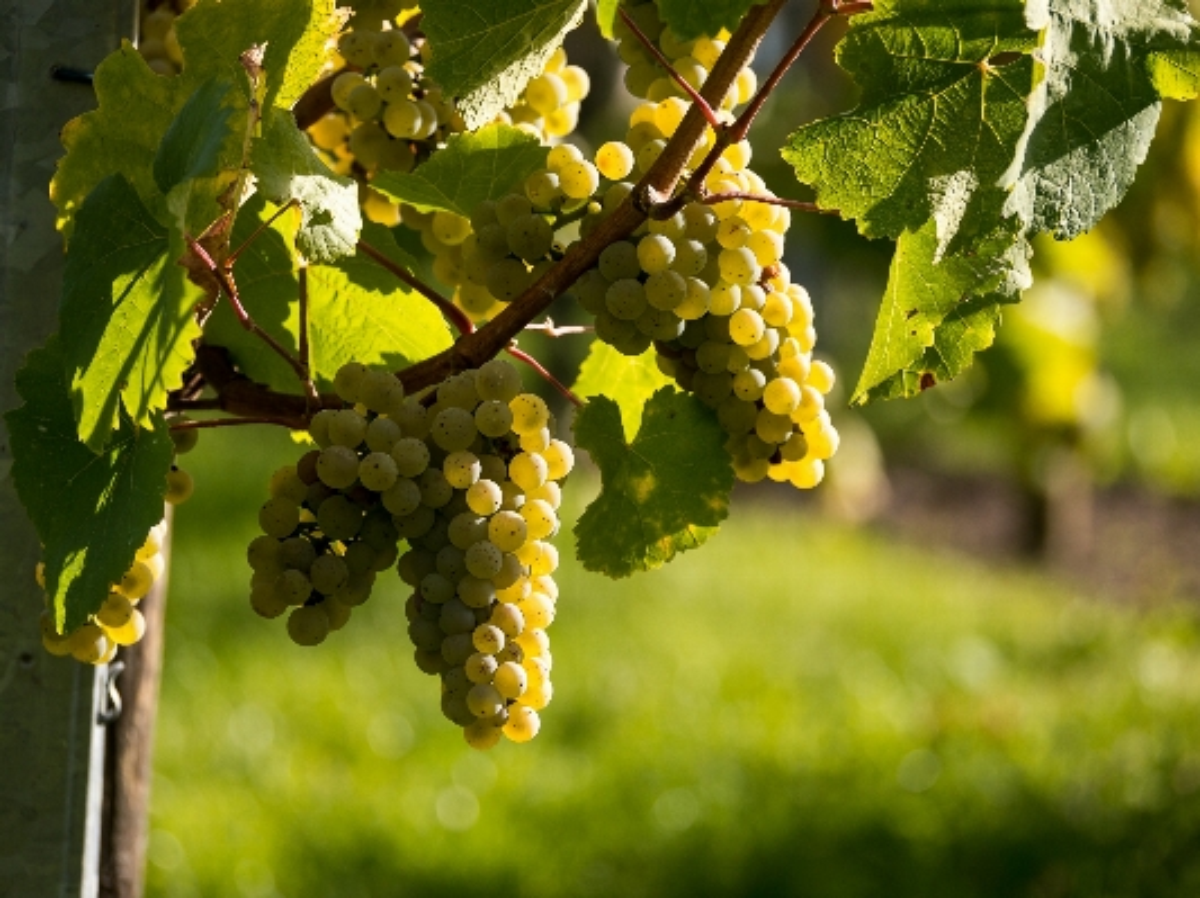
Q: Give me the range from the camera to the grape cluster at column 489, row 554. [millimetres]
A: 841 mm
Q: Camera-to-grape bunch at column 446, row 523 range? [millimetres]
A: 855 mm
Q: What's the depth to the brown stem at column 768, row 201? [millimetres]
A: 861 mm
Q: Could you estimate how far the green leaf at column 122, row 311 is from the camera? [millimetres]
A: 794 mm
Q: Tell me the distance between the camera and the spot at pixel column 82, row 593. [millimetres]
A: 822 mm
